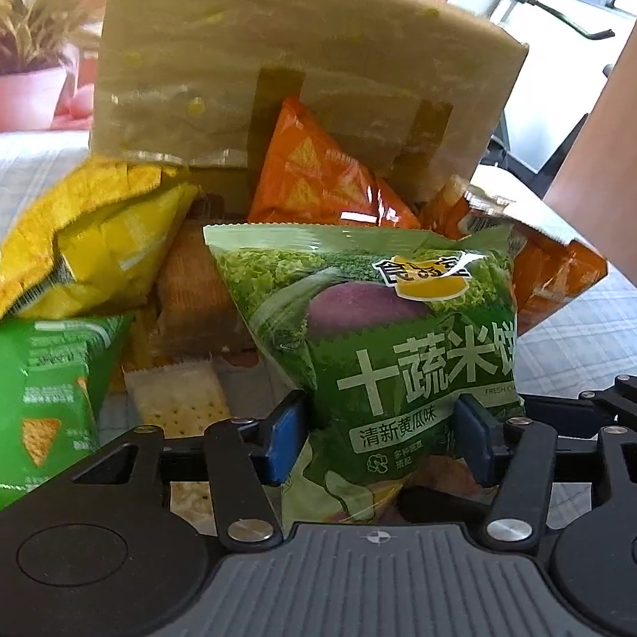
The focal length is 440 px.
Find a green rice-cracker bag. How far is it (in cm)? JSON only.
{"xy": [388, 345], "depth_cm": 12.8}
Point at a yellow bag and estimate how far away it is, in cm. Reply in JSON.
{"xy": [88, 246], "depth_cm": 16.7}
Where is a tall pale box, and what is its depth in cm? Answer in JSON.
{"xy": [292, 76], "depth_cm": 24.1}
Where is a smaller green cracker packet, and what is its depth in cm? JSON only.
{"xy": [12, 400], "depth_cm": 12.0}
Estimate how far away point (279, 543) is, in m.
0.057
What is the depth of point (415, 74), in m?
0.266
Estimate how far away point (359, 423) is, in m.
0.128
